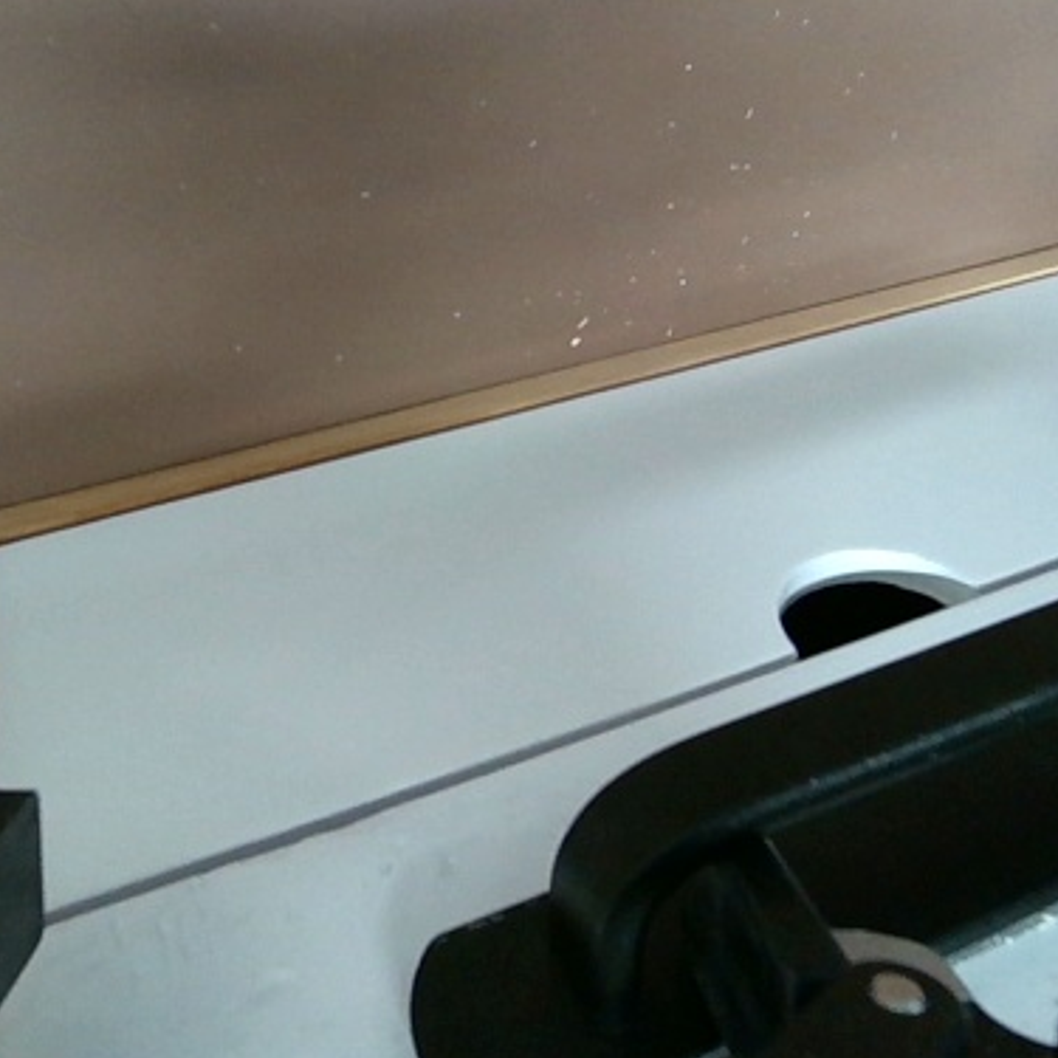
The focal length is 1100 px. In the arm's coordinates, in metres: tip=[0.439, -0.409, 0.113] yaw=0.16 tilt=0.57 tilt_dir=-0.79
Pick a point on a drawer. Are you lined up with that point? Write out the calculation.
Drawer: pixel (455, 591)
Spot straight below the gripper: (366, 817)
Gap right in the image ≈ 0.040 m
Gap up in the image ≈ -0.021 m, ignoring height (the point only appears above the landing spot because of the viewpoint)
Image right, in the arm's axes = (cos(yaw), sin(yaw)) = (cos(0.16), sin(0.16)) = (0.987, 0.159)
Image up, in the arm's axes = (-sin(yaw), cos(yaw)) = (-0.159, 0.987)
Move = gap right × image right + gap up × image up = 0.040 × (0.987, 0.159) + (-0.021) × (-0.159, 0.987) = (0.043, -0.014) m
New position = tip + move = (0.439, -0.409) + (0.043, -0.014) = (0.482, -0.423) m
Length of the move = √(0.043² + (-0.014)²) = 0.045 m
Lined up (within 0.02 m)? 0.045 ≥ 0.02, so no
